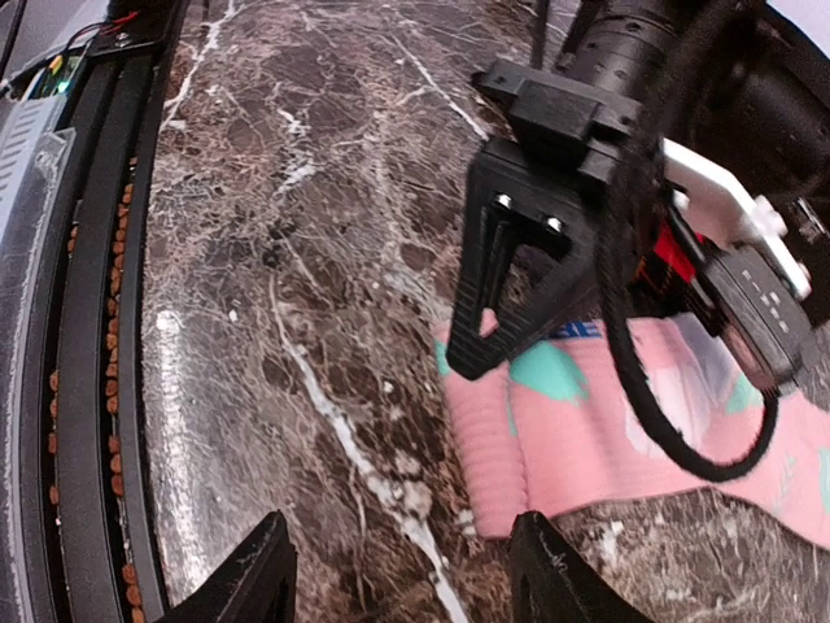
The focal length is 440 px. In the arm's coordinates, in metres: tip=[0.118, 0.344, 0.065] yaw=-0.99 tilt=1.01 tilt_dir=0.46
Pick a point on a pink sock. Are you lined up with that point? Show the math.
Pink sock: pixel (551, 438)
Where the gripper would land if lowered straight down: (374, 545)
Offset right in the image ≈ 0.067 m
Offset up in the image ≈ 0.038 m
Image right, in the arm's axes = (cos(yaw), sin(yaw)) = (cos(-0.99), sin(-0.99)) = (0.549, -0.836)
Image up, in the arm's axes = (-sin(yaw), cos(yaw)) = (0.836, 0.549)
Move = offset right × image right + offset up × image up = 0.067 × (0.549, -0.836) + 0.038 × (0.836, 0.549) = (0.069, -0.035) m
Goal = tip + move = (0.118, 0.344) + (0.069, -0.035) = (0.187, 0.309) m
Distance to move = √(0.069² + (-0.035)²) = 0.077 m
Lined up (within 0.02 m)? 0.077 ≥ 0.02, so no
